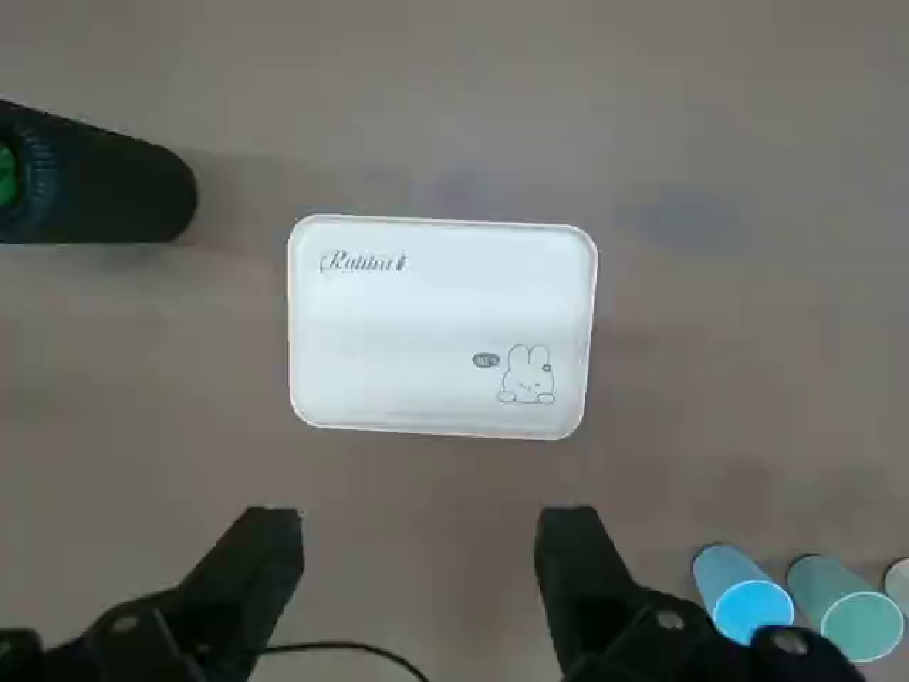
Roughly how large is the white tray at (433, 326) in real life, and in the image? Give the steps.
Real size ≈ 30.8 cm
Edge pixels: (289, 320), (590, 334)
Size in pixels = sqrt((590 - 289)^2 + (334 - 320)^2) = 301 px
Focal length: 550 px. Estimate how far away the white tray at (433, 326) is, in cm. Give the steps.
Distance from the camera = focal length * real size / size in pixels = 550 * 30.8 / 301 = 56.3 cm
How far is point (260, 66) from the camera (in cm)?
52.1
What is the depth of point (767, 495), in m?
0.589
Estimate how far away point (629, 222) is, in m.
0.538
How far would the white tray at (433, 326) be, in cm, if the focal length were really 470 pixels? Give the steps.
Distance from the camera = focal length * real size / size in pixels = 470 * 30.8 / 301 = 48.1 cm
